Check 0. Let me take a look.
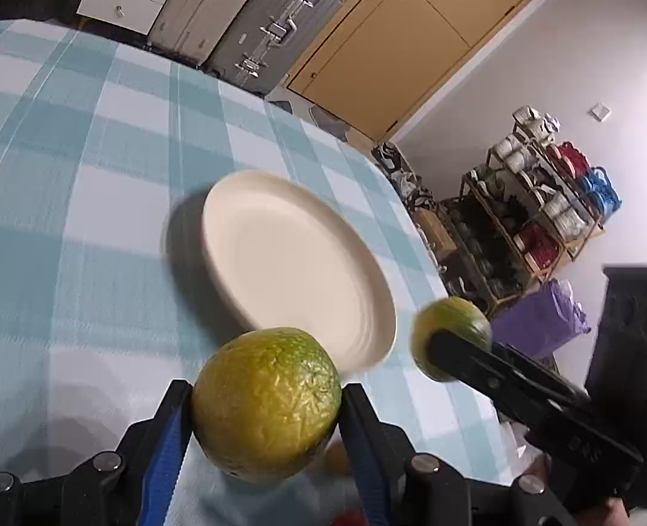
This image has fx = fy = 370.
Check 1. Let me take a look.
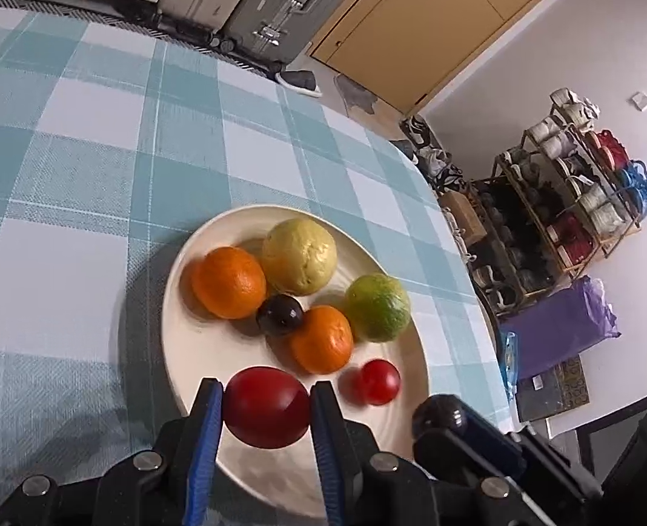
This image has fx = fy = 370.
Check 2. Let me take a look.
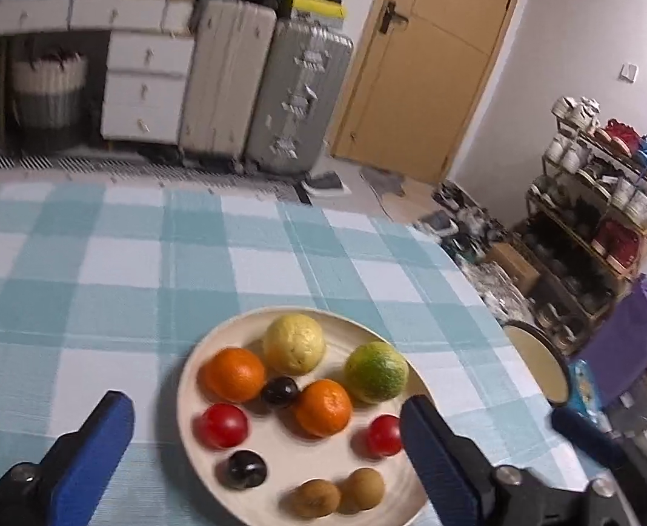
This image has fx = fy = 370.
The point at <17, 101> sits 133.5 cm from the camera.
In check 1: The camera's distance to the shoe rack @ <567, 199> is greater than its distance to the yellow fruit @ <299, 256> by 139.4 cm.
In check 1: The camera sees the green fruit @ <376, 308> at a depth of 25.7 cm.
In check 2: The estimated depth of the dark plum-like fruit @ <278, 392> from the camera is 25.8 cm.
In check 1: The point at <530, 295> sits 168.7 cm from the camera.
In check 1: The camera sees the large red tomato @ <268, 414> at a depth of 11.6 cm.
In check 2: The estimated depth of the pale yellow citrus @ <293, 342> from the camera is 27.7 cm.
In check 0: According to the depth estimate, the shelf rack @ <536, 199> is 172.5 cm from the camera.
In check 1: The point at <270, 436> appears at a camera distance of 11.6 cm.
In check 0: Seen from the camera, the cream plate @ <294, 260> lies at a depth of 35.3 cm.
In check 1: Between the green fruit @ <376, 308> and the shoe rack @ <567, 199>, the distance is 188.5 cm.
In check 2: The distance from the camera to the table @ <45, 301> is 26.7 cm.
